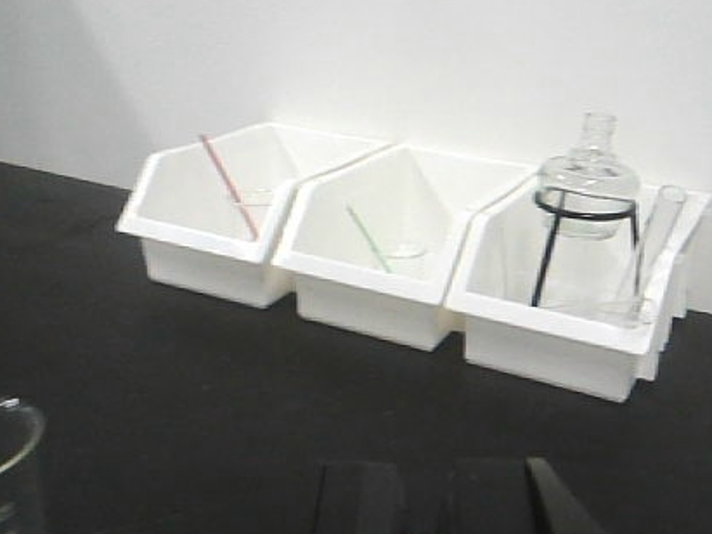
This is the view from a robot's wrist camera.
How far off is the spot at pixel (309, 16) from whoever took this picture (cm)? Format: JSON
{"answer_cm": 88.4}
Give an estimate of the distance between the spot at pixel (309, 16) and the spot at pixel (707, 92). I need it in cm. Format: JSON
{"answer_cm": 39.8}
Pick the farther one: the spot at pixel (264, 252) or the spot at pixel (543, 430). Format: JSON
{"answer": "spot at pixel (264, 252)"}
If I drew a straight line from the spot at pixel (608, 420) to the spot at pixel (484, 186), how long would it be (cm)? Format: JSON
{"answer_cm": 30.8}
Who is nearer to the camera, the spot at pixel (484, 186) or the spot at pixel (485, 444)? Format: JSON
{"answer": "spot at pixel (485, 444)"}
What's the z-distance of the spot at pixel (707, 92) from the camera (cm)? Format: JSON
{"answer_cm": 71.6}
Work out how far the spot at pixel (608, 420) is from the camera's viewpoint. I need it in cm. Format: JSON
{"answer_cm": 59.6}
